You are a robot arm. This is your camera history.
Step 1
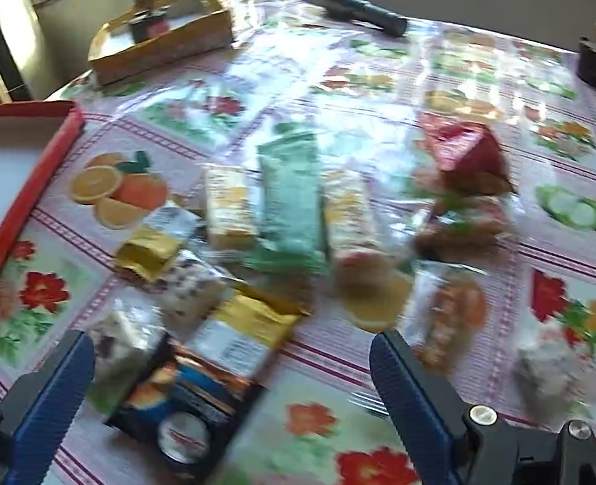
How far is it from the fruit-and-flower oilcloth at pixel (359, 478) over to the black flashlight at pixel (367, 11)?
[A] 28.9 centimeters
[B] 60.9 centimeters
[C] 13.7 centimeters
[B] 60.9 centimeters
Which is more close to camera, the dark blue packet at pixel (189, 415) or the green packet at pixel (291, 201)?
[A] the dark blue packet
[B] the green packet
[A] the dark blue packet
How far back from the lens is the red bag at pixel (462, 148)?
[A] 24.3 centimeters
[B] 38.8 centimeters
[A] 24.3 centimeters
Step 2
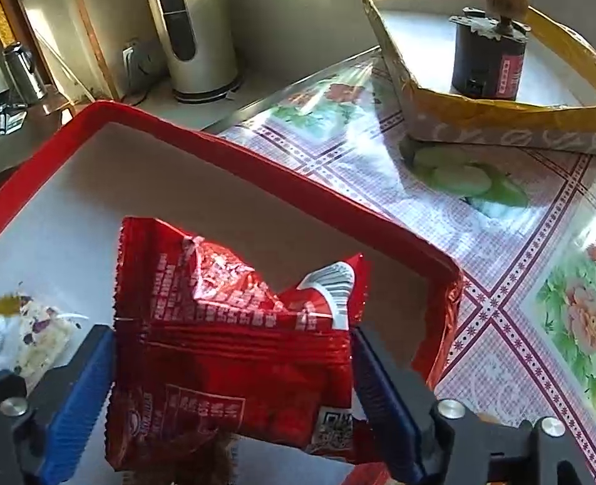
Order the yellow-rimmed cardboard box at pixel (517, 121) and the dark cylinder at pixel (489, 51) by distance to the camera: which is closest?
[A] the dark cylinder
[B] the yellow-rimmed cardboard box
[B] the yellow-rimmed cardboard box
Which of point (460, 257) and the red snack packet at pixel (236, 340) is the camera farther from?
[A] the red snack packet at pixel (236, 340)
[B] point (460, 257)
[B] point (460, 257)
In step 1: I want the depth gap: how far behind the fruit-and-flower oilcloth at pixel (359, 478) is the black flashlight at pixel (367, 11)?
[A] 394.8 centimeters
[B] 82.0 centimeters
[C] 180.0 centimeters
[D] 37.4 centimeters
[D] 37.4 centimeters
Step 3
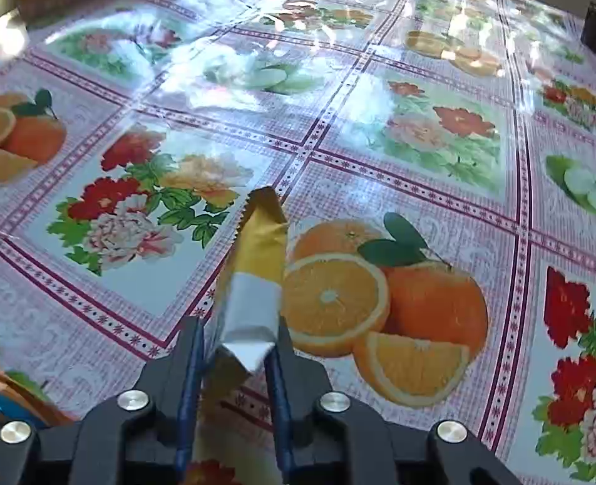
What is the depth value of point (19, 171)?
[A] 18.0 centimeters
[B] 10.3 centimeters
[A] 18.0 centimeters
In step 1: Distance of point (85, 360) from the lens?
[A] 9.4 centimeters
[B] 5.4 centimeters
[A] 9.4 centimeters
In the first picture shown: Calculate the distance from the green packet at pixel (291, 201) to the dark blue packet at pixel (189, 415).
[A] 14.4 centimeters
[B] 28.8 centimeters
[A] 14.4 centimeters
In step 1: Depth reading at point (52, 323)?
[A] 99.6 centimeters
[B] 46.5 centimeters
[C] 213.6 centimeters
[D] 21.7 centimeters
[D] 21.7 centimeters
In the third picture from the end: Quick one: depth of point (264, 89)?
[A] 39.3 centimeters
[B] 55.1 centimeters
[A] 39.3 centimeters
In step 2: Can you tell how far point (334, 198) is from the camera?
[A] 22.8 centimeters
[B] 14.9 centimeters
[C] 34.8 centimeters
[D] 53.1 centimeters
[B] 14.9 centimeters
